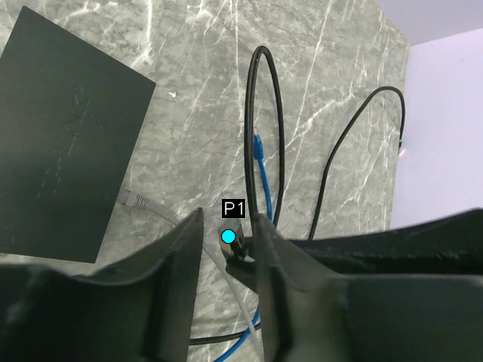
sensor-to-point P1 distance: 15.1 cm.
